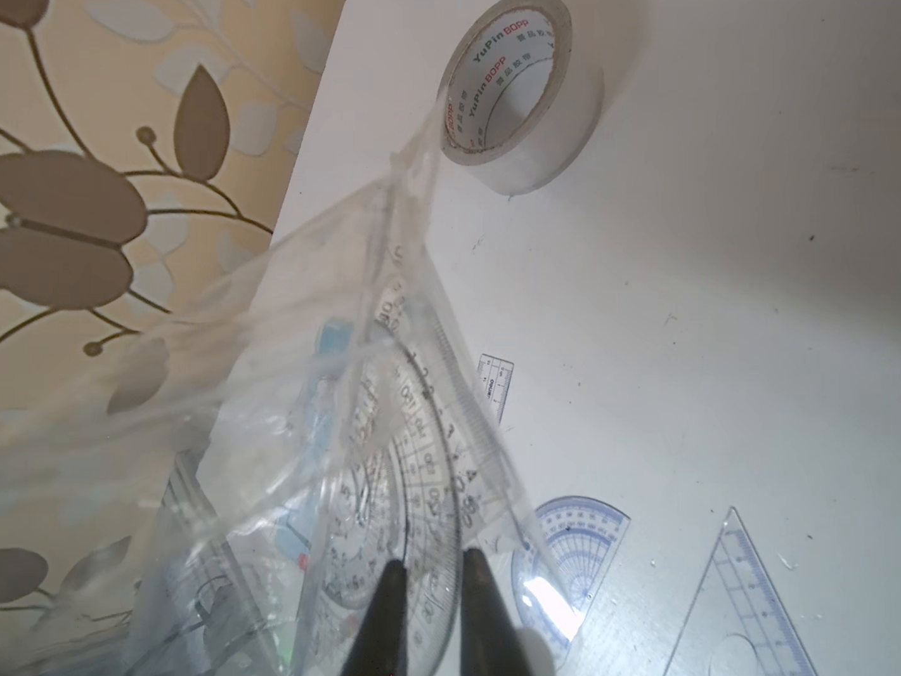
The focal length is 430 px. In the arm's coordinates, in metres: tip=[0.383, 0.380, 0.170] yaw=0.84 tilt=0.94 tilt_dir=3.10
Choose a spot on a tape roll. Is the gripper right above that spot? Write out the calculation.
Tape roll: at (522, 80)
Going straight down, the gripper lands at: (636, 505)
Error right in the picture ~ -0.050 m
Error up in the picture ~ 0.256 m
Picture right, in the arm's axes = (cos(yaw), sin(yaw)) = (cos(0.84), sin(0.84)) = (0.667, 0.745)
Picture up, in the arm's axes = (-sin(yaw), cos(yaw)) = (-0.745, 0.667)
Move = error right * picture right + error up * picture up = -0.050 * (0.667, 0.745) + 0.256 * (-0.745, 0.667) = (-0.224, 0.134) m
New position = tip + move = (0.383, 0.380) + (-0.224, 0.134) = (0.159, 0.514) m
Length of the move = sqrt((-0.224)**2 + 0.134**2) = 0.261 m
Lined up (within 0.02 m)? 0.261 >= 0.02, so no
